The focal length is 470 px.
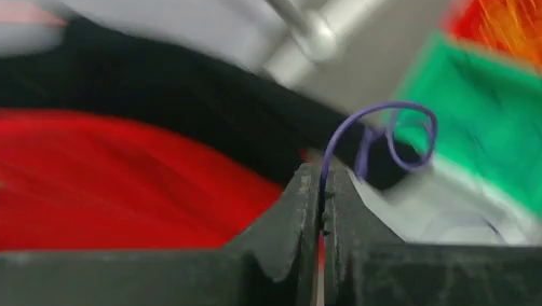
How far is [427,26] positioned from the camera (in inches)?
23.67

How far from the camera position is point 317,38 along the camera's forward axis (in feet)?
2.187

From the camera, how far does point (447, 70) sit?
52.0 centimetres

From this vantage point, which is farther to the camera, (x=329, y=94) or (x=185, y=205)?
(x=329, y=94)

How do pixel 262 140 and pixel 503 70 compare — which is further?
pixel 503 70

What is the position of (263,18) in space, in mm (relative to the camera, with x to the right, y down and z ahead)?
(-11, -228, 785)

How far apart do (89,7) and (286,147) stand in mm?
379

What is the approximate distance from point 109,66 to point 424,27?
429 mm

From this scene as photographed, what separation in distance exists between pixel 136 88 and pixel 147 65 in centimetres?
2.5

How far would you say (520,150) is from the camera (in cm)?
48.0

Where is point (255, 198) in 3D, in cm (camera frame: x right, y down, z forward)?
(-1.2, 3.9, 41.1)

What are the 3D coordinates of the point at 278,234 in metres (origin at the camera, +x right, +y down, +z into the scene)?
(0.002, 0.016, 0.092)

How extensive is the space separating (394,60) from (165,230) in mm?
363

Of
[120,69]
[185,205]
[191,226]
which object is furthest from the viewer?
[191,226]

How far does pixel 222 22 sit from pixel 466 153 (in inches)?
17.18

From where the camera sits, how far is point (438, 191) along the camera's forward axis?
52.3 centimetres

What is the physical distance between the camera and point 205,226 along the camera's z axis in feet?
1.427

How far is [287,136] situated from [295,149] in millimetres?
25

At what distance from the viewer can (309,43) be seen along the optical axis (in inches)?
26.45

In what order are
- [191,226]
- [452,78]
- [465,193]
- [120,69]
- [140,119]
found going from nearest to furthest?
1. [120,69]
2. [140,119]
3. [191,226]
4. [465,193]
5. [452,78]

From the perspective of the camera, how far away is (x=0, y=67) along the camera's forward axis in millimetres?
407

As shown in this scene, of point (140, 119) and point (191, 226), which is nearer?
point (140, 119)

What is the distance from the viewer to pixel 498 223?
18.19 inches
